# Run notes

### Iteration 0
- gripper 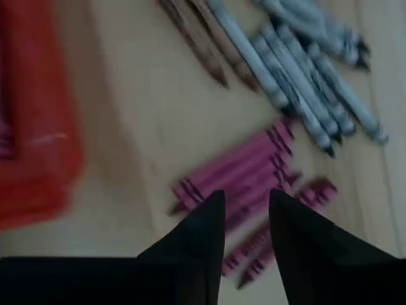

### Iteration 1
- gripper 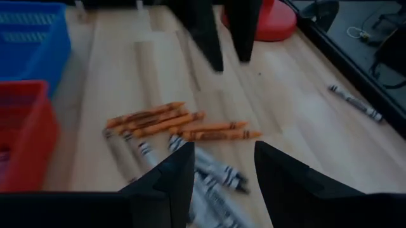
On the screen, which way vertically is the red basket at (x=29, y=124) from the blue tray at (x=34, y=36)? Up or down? Down.
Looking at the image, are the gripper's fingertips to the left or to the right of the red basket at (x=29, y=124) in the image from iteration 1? Right.
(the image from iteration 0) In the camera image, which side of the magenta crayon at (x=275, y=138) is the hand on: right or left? Left.
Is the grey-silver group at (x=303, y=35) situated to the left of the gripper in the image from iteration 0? No.
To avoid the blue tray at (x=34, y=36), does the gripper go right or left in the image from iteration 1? Right.
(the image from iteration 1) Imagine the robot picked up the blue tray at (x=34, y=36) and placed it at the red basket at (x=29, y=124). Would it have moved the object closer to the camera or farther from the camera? Closer.
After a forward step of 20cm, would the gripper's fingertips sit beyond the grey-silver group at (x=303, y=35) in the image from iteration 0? Yes.
